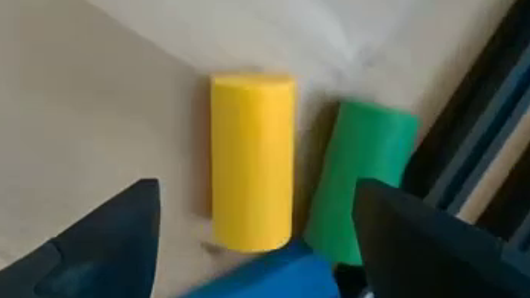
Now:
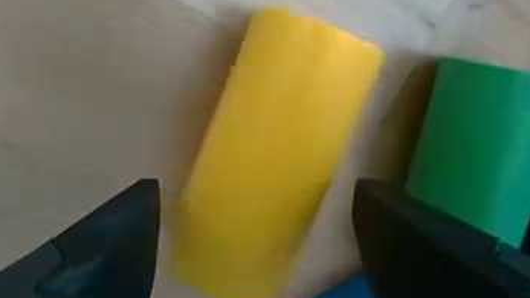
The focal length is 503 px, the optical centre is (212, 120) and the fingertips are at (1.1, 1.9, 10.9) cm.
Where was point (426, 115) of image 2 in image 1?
[331, 139]
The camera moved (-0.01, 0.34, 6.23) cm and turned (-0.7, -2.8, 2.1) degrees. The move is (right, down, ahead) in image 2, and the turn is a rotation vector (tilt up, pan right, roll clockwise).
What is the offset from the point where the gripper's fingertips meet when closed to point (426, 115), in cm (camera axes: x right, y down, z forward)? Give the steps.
Match in image 1: (331, 139)
Lens distortion: small
Corrected for the turn = (331, 139) rotated by (0.7, 2.8, -2.1) degrees = (358, 128)
Disparity in x = 358 − 426 = -68 px
Pixels from centre = 358 − 212 = 146 px
Depth = (focal length × move right − pixels from centre × move ahead) / disparity = (503 × (-0.01) − 146 × 6.23) / (-68) = (-5.03 − 909.58) / (-68) = -914.61 / (-68) = 13.5 cm
Right of the camera = (x − centre x) × depth / focal length = (426 − 212) × 13.5 / 503 = 5.7 cm
Down from the camera = (y − centre y) × depth / focal length = (115 − 120) × 13.5 / 503 = -0.1 cm
From the fingertips = (right, down, depth) − fingertips = (5.7, -0.1, 13.5) − (1.1, 1.9, 10.9) = (4.6, -2.0, 2.6) cm
Would the fingertips close on that exact spot? no
